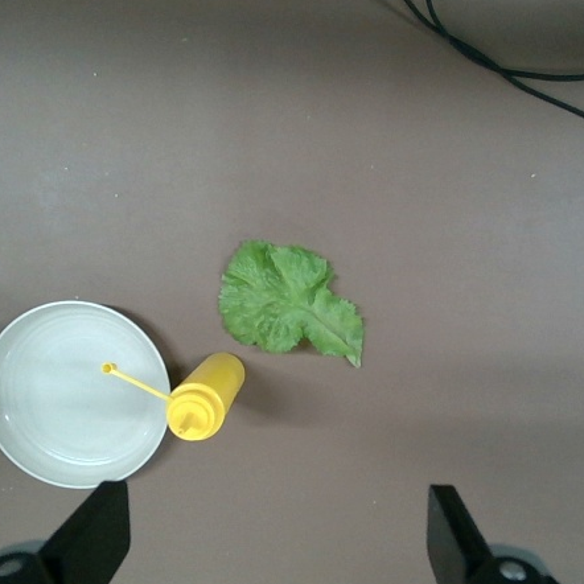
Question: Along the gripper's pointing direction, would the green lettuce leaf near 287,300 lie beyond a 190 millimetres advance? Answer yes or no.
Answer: Yes

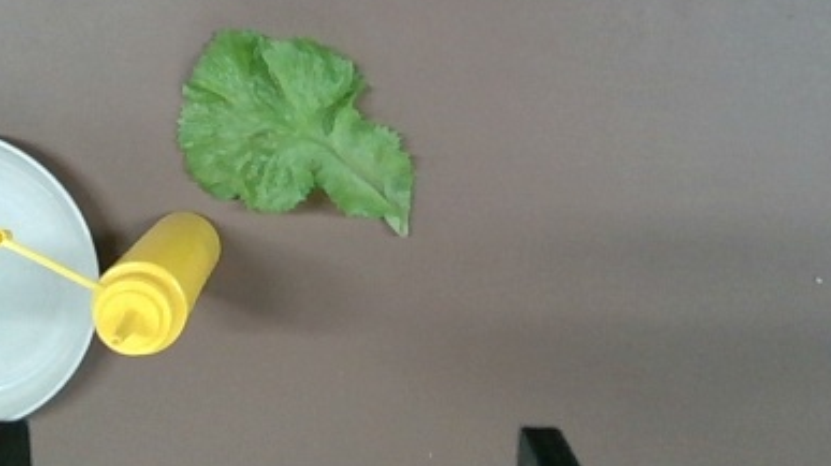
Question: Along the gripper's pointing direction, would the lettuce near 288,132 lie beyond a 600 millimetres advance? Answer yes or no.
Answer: No

